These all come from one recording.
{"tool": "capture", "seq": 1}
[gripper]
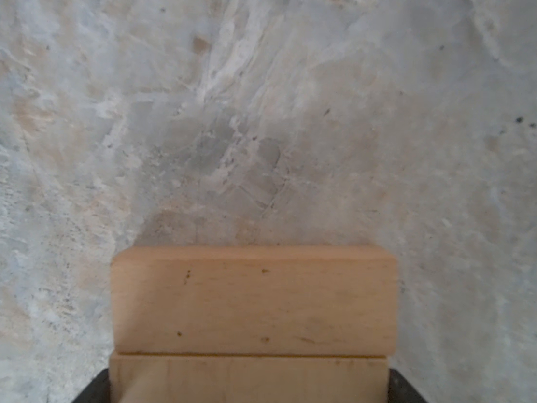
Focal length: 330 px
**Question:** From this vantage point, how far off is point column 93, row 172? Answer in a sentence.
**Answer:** I'd say 9.6 cm.

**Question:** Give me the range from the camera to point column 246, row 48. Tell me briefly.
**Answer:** 9.4 cm, roughly.

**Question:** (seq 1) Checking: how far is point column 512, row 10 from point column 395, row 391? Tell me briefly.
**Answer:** Straight line: 10.1 cm.

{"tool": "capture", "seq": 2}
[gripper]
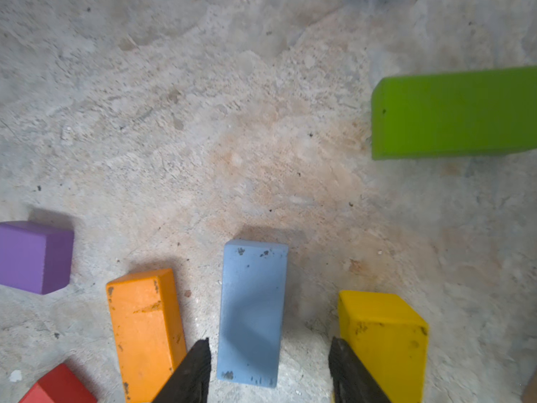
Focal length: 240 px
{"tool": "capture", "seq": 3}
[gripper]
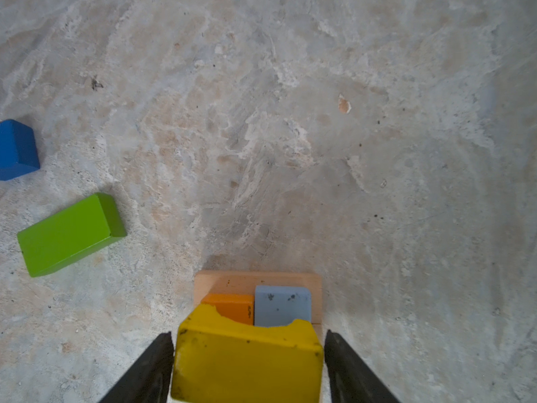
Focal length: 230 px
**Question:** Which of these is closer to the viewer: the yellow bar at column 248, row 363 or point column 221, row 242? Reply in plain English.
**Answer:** The yellow bar at column 248, row 363, by the look of it.

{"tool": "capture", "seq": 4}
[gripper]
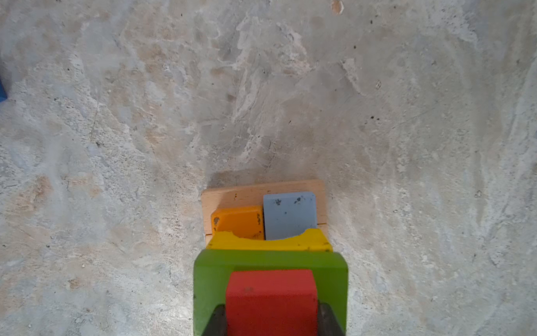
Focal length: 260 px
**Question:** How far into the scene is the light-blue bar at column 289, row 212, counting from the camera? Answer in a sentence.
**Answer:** The camera is 14.5 cm from the light-blue bar at column 289, row 212.

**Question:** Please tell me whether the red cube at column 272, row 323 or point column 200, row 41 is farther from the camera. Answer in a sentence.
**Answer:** Point column 200, row 41 lies farther out.

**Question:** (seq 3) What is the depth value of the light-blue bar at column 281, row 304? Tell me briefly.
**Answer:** Roughly 11.5 cm.

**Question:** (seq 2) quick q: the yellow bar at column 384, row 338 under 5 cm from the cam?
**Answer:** No.

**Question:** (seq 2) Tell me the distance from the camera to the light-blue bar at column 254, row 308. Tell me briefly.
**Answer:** 10.9 cm from the camera.

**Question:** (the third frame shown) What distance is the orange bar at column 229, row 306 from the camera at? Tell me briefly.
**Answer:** About 11.5 cm from the camera.

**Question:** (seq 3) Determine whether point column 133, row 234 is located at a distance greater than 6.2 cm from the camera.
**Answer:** Yes.

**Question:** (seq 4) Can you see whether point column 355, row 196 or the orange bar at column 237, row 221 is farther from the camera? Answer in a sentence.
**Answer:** That would be point column 355, row 196.

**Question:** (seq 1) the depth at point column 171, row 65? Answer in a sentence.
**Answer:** It's roughly 9.4 cm from the lens.

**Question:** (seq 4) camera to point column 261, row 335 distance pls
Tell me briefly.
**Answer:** Depth: 8.7 cm.

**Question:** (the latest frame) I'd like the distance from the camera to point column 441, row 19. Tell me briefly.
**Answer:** Looks like 16.8 cm.

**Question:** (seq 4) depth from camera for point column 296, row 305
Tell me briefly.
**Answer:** Looks like 8.6 cm.

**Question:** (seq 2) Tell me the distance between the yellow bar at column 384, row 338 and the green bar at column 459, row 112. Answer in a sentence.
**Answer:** My estimate is 8.9 cm.

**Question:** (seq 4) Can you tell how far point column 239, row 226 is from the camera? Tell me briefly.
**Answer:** About 14.7 cm from the camera.

